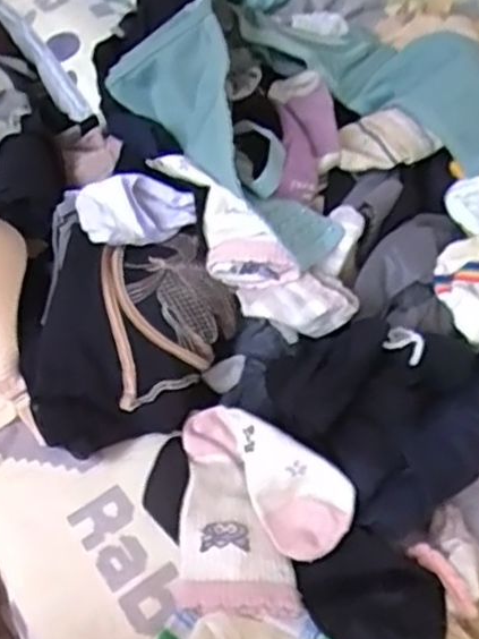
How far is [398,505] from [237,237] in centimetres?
22.7

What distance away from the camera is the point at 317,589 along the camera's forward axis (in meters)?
0.531

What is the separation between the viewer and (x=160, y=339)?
1.958 ft

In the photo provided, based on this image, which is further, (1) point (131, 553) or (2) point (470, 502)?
(2) point (470, 502)

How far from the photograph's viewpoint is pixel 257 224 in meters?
0.602

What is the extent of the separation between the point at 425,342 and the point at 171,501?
221 mm

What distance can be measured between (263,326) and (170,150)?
0.173 m

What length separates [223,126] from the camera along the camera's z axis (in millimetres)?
602

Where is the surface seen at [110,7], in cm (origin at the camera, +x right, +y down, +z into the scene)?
(-14.2, -34.5, 81.3)

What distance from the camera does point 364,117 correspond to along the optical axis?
0.692 metres

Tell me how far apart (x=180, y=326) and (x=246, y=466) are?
0.117m

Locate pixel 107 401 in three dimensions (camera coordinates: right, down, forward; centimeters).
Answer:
(-10.2, 6.3, 59.1)

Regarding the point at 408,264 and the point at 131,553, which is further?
the point at 408,264

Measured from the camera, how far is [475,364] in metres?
0.605

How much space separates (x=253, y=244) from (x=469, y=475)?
227 mm

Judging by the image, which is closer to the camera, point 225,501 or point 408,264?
point 225,501

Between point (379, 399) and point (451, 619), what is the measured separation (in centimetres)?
14.5

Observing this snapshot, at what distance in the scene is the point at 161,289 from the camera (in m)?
0.600

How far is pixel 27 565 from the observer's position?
1.838ft

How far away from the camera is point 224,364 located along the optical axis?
631 mm

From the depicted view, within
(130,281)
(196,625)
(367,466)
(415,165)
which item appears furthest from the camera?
(415,165)

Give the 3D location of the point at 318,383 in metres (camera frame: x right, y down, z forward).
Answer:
(0.059, 0.047, 0.587)

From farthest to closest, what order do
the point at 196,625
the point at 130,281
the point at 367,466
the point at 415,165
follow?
the point at 415,165, the point at 130,281, the point at 367,466, the point at 196,625
